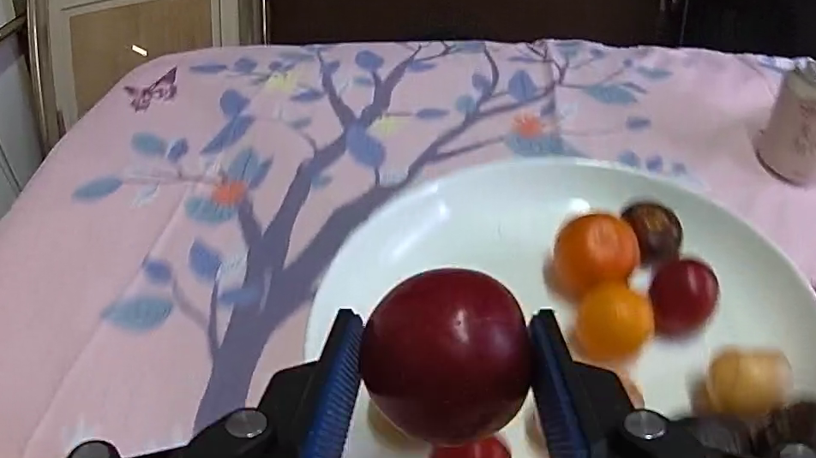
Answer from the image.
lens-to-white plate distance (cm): 29.9
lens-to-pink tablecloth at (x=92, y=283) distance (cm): 26.2
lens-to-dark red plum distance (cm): 10.1
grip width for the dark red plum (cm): 3.7
